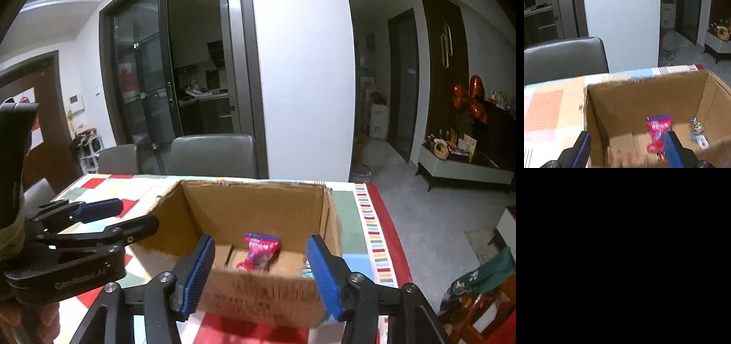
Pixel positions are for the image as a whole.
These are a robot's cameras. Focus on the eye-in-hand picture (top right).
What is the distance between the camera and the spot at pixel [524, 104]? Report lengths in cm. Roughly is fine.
45 centimetres.
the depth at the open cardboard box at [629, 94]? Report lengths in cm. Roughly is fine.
27 centimetres.
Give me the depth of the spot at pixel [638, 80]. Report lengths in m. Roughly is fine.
0.26 metres.
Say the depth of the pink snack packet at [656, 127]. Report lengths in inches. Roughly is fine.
12 inches.
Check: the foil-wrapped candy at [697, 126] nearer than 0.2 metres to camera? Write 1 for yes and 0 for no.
0
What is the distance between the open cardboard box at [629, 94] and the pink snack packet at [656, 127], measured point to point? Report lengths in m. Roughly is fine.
0.10 metres.
